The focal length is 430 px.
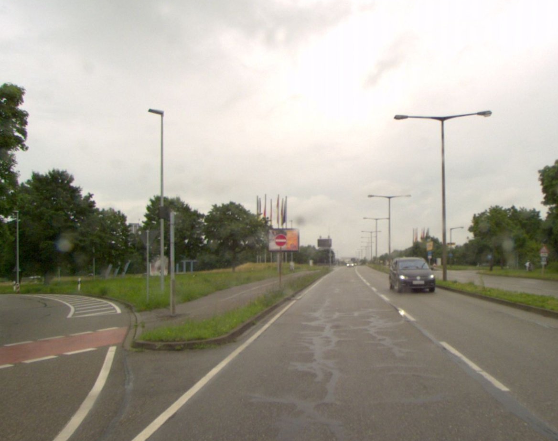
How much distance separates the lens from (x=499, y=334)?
857 cm

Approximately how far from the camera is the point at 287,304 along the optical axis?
1739 centimetres

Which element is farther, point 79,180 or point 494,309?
point 79,180

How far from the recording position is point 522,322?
32.7 ft

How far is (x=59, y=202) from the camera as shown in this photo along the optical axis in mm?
57617

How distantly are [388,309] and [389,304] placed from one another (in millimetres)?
1841

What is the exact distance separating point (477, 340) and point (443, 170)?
61.4ft

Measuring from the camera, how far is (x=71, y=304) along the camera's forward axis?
80.1 feet

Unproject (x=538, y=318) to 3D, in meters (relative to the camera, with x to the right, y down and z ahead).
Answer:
(6.89, 2.58, 10.54)

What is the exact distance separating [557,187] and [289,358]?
107ft

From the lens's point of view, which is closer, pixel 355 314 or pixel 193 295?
pixel 355 314

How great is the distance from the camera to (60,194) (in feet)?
191

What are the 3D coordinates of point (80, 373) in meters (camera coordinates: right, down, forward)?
(-3.14, 2.49, 7.23)

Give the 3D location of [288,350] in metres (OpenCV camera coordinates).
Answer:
(0.23, 2.52, 8.17)

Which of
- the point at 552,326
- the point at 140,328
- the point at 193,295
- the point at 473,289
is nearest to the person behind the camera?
the point at 552,326

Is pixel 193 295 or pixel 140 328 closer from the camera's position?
pixel 140 328

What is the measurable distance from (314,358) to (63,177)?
5898cm

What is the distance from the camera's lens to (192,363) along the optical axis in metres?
7.46

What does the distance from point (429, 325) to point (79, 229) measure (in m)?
55.0

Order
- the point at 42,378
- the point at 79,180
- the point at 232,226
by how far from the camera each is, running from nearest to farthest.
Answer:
the point at 42,378 < the point at 79,180 < the point at 232,226

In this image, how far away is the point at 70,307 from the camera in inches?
861

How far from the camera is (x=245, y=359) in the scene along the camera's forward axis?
24.8ft

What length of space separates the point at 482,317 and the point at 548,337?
3167mm
